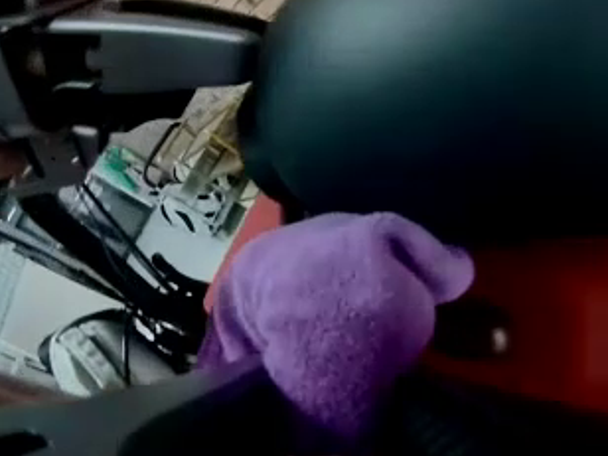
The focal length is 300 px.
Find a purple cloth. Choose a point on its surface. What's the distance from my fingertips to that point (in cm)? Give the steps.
Where the fingertips would meet: at (318, 346), depth ~ 10.7 cm
Purple cloth: at (332, 297), depth ~ 8.3 cm
Ahead = object depth - fingertip depth = 8.3 - 10.7 = -2.4 cm
Right of the fingertips ~ 0.6 cm
Down from the fingertips ~ -2.7 cm
Straight-line distance = sqrt(ahead**2 + right**2 + down**2) = sqrt((-2.4)**2 + 0.6**2 + (-2.7)**2) = 3.7 cm
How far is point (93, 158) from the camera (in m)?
0.143
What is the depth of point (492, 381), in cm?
10.9
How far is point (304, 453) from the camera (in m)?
0.080
